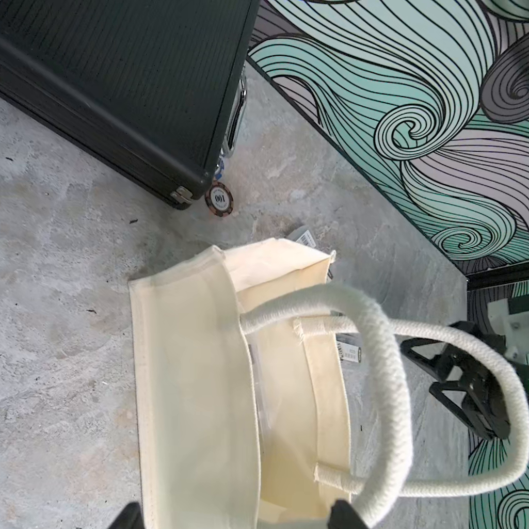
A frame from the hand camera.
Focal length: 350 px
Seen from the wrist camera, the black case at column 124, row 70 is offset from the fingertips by 99 mm left.
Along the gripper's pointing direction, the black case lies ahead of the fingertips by 303 mm.
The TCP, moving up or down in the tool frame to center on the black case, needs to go 130 mm up.
